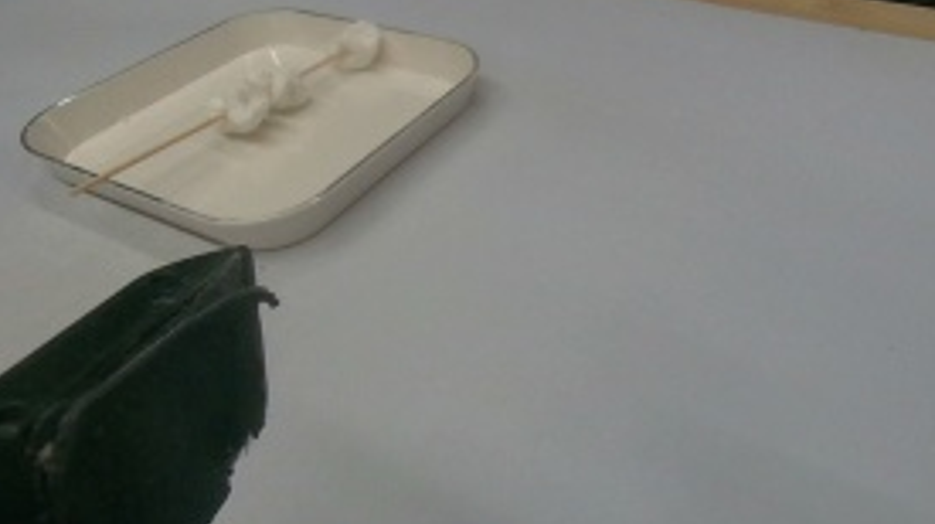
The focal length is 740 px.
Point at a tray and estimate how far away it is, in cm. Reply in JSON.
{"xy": [338, 192], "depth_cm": 26.0}
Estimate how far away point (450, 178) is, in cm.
29.2
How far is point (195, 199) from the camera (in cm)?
28.3
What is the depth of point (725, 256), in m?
0.25
